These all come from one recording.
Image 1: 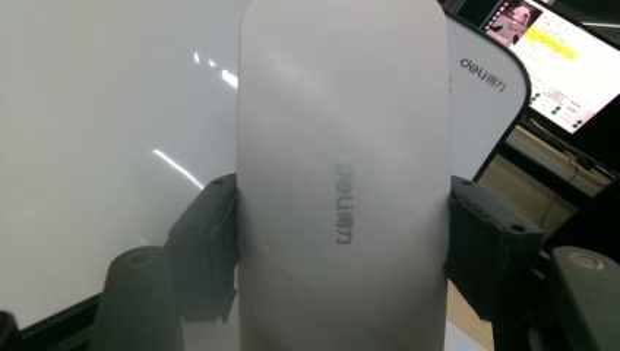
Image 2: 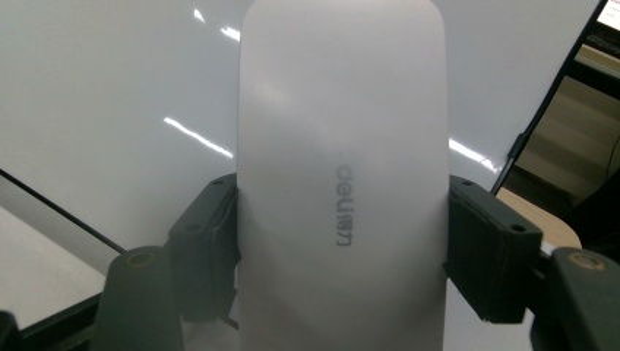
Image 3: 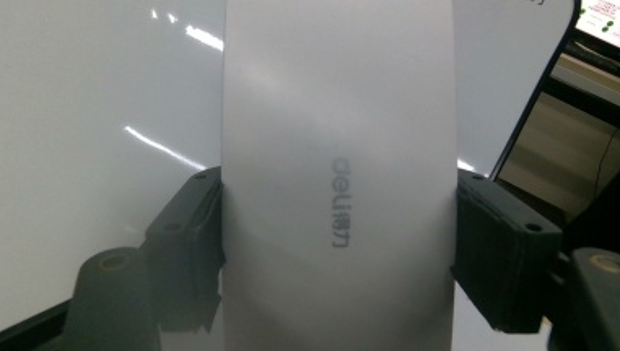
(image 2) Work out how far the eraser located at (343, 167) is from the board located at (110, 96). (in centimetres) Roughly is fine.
approx. 15 centimetres
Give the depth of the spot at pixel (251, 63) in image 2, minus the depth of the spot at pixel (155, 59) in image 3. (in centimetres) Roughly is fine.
-8 centimetres
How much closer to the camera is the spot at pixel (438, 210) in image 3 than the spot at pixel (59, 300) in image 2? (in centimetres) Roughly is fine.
8 centimetres
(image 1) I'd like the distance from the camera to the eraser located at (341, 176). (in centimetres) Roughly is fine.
approx. 8 centimetres
